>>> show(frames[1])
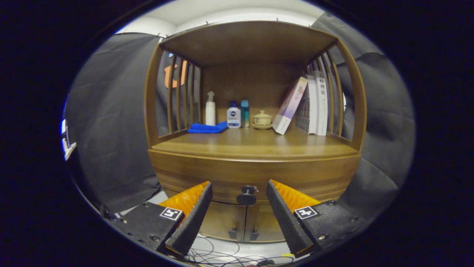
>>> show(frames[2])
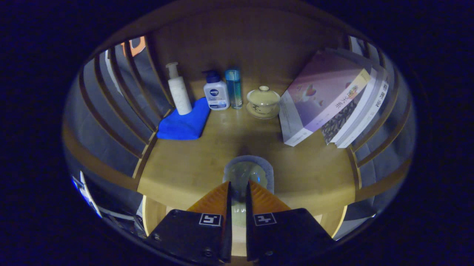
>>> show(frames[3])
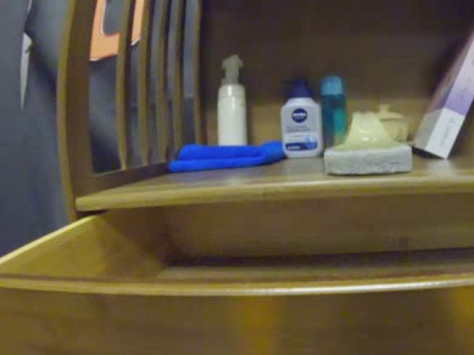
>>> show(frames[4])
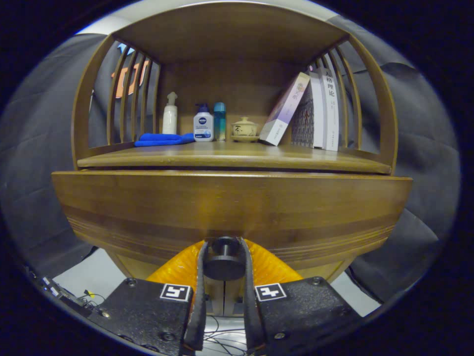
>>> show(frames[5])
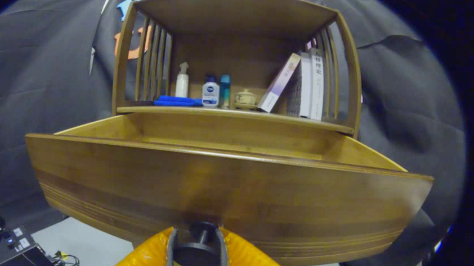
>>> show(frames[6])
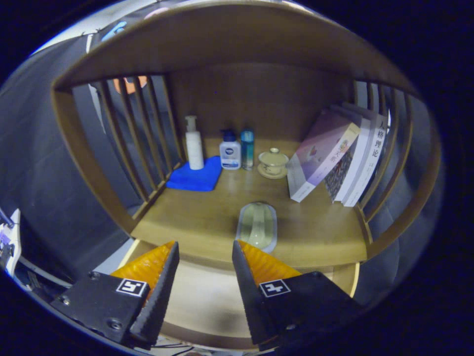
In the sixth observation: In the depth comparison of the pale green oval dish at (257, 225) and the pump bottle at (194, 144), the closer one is the pale green oval dish.
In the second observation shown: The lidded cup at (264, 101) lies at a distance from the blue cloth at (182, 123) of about 0.209 metres.
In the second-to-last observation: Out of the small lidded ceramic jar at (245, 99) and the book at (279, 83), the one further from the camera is the small lidded ceramic jar.
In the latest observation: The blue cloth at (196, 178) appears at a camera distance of 0.410 metres.
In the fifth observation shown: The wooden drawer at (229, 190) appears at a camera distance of 0.125 metres.
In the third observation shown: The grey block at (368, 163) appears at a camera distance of 0.295 metres.
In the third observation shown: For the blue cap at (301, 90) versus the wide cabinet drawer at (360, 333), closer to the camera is the wide cabinet drawer.
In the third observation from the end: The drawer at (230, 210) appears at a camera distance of 0.149 metres.
